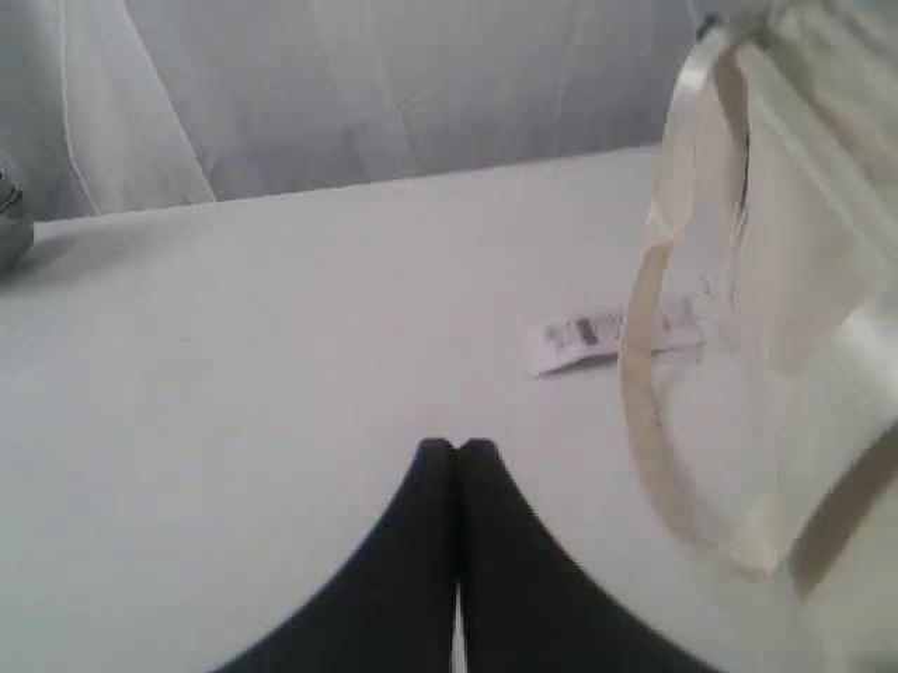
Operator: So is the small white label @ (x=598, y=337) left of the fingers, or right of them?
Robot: right
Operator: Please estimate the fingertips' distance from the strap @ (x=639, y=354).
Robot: 12.2 inches
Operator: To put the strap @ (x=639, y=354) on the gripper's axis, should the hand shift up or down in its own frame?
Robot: down
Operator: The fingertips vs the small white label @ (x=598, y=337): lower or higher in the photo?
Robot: lower
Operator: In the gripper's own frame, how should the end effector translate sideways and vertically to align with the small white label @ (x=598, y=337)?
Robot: right: 3.6 inches and down: 3.7 inches
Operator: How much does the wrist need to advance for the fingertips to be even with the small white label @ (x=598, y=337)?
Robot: 11.4 inches
